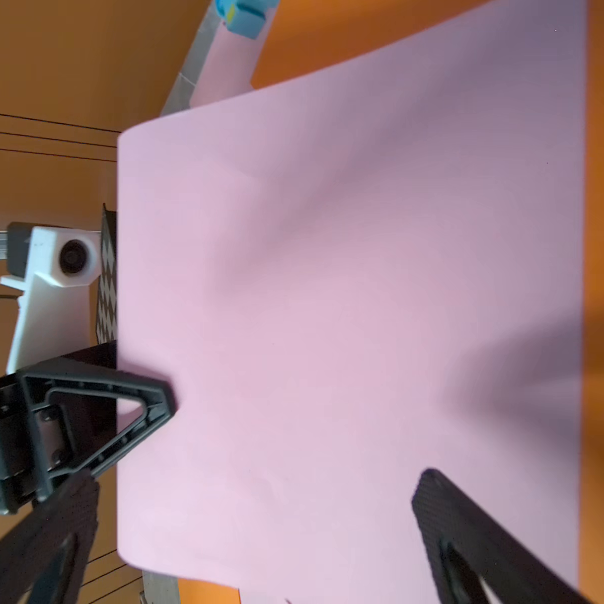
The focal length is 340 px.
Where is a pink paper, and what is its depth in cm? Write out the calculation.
Location: (349, 229)
Edge pixels: (119, 302), (581, 302)
Span in the image = 581 - 119 = 462 px
Physical span ≈ 18.2 cm
Depth = focal length × physical span / span in the image = 340 × 18.2 / 462 = 13.4 cm
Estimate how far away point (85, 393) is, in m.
0.171
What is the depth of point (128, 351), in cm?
17.8
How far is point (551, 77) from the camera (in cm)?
9.0
